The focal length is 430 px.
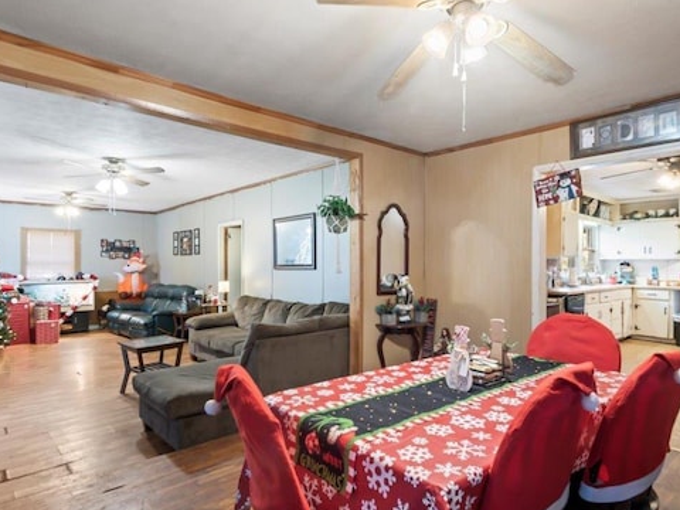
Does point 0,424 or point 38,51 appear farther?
point 0,424

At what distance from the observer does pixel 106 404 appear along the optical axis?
12.9ft

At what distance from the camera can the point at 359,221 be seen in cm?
383

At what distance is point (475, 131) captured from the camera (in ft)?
11.9

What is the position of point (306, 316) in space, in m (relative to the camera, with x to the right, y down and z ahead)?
(-0.37, 0.70, 4.82)

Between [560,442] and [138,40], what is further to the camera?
[138,40]

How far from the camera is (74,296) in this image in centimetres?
810

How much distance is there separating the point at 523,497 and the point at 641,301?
707 centimetres

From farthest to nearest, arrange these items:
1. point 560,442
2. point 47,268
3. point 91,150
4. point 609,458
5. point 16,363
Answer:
point 47,268 → point 16,363 → point 91,150 → point 609,458 → point 560,442

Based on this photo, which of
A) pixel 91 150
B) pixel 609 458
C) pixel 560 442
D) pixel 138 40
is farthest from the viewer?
pixel 91 150

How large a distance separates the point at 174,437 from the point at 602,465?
2.65 meters

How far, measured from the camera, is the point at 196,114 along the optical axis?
288cm

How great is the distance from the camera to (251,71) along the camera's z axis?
260 cm

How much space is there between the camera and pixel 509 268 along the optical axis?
145 inches

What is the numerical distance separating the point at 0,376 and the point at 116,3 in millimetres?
4819

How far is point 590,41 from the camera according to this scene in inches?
86.6

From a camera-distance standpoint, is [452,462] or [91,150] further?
[91,150]

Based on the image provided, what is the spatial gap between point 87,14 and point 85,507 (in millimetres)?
2460

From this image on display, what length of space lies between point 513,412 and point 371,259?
97.3 inches

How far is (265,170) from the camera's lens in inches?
213

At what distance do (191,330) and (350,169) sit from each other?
11.2ft

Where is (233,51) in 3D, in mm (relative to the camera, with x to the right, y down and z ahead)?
(-574, -1096, 2369)

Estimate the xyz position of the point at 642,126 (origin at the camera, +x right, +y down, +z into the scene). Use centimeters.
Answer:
(211, -89, 293)
